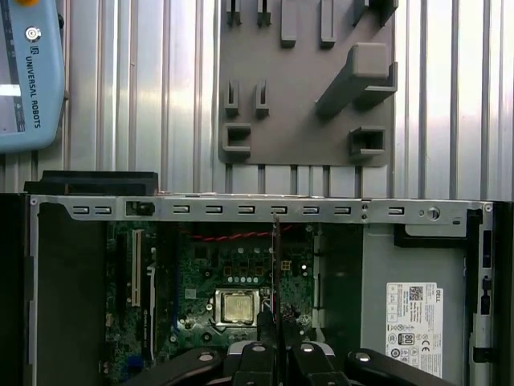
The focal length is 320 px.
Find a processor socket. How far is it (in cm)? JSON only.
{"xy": [236, 305], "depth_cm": 36.7}
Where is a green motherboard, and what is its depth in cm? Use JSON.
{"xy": [186, 289], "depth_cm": 37.1}
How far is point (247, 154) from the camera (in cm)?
37.0
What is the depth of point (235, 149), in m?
0.344
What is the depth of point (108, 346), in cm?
36.8
